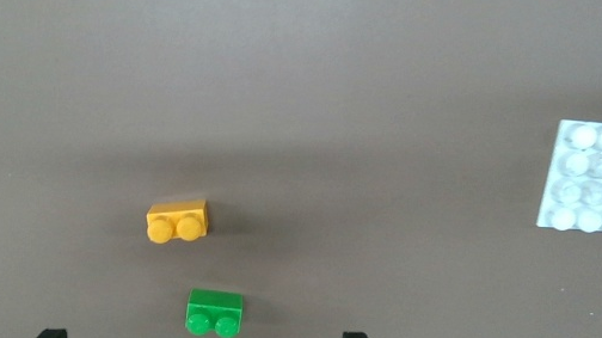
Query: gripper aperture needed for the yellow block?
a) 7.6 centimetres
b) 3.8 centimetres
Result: b
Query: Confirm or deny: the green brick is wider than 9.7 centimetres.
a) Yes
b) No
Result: b
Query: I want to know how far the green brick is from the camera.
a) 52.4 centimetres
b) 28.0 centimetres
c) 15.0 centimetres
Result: a
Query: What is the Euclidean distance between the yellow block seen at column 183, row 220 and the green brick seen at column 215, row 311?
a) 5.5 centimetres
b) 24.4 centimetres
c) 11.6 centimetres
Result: c
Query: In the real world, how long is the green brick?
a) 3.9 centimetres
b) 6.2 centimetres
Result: b
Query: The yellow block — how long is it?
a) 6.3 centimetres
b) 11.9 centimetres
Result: a
